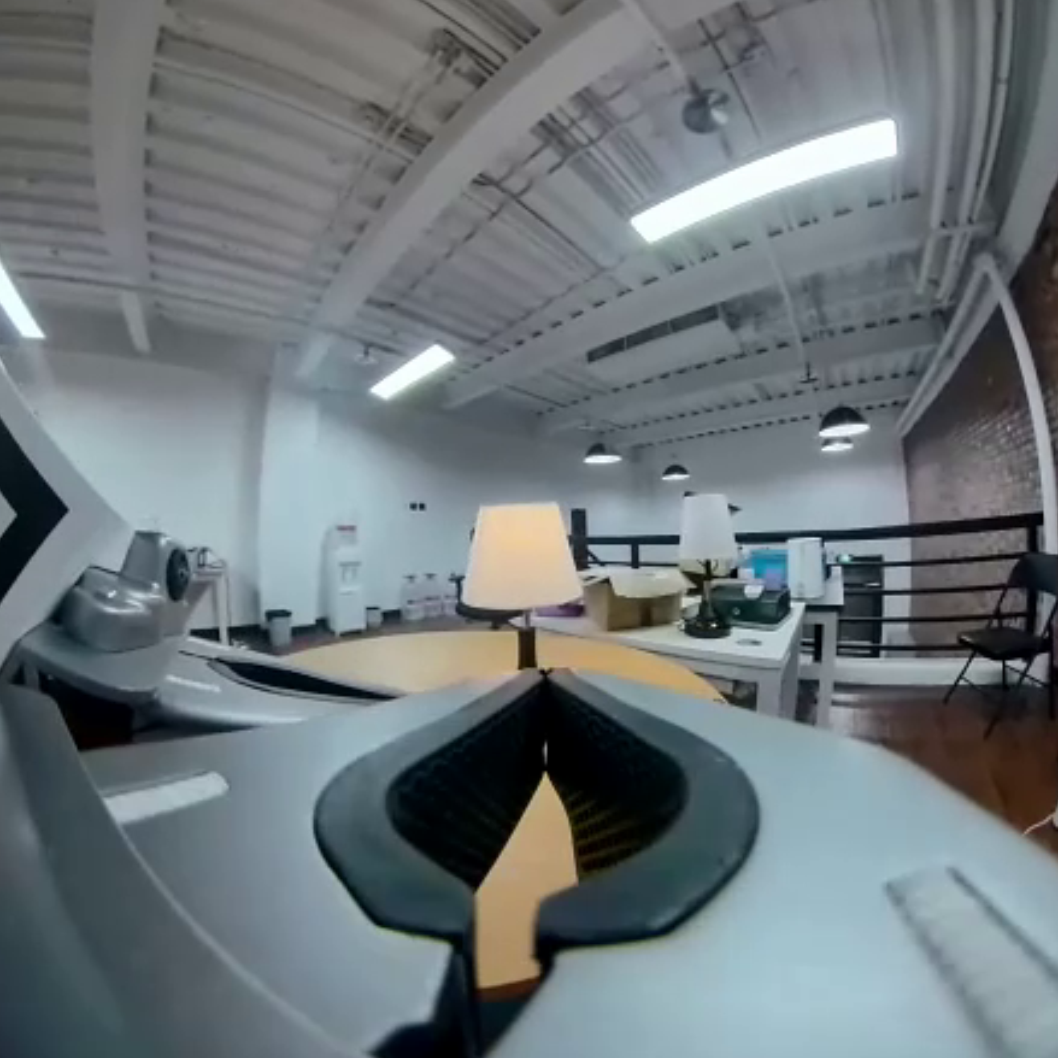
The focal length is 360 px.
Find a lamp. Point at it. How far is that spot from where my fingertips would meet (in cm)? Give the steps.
Where the fingertips would meet: at (521, 660), depth ~ 10.7 cm
Lamp: at (521, 560), depth ~ 56.6 cm
Ahead = object depth - fingertip depth = 56.6 - 10.7 = 45.9 cm
Right of the fingertips ~ -2.9 cm
Down from the fingertips ~ 5.8 cm
Total distance = sqrt(ahead**2 + right**2 + down**2) = sqrt(45.9**2 + (-2.9)**2 + 5.8**2) = 46.4 cm
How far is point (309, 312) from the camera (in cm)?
276.5
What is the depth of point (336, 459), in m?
3.733
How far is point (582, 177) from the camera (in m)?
1.657
